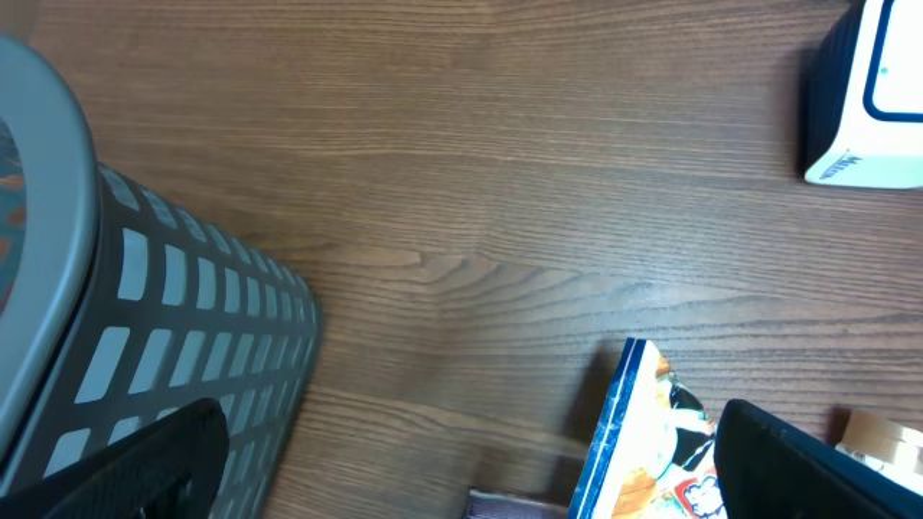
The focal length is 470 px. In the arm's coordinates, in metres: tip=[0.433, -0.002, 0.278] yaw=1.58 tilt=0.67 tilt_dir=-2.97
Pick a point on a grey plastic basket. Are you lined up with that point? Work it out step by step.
Grey plastic basket: pixel (159, 319)
Where the gripper would land if lowered straight down: (505, 376)
Gap right in the image ≈ -0.130 m
Gap up in the image ≈ 0.028 m
Image right, in the arm's axes = (cos(yaw), sin(yaw)) = (cos(1.58), sin(1.58)) = (-0.009, 1.000)
Image up, in the arm's axes = (-sin(yaw), cos(yaw)) = (-1.000, -0.009)
Move = gap right × image right + gap up × image up = -0.130 × (-0.009, 1.000) + 0.028 × (-1.000, -0.009) = (-0.027, -0.130) m
New position = tip + move = (0.433, -0.002) + (-0.027, -0.130) = (0.406, -0.132) m
Length of the move = √((-0.027)² + (-0.130)²) = 0.133 m
Lined up (within 0.02 m)? 0.133 ≥ 0.02, so no
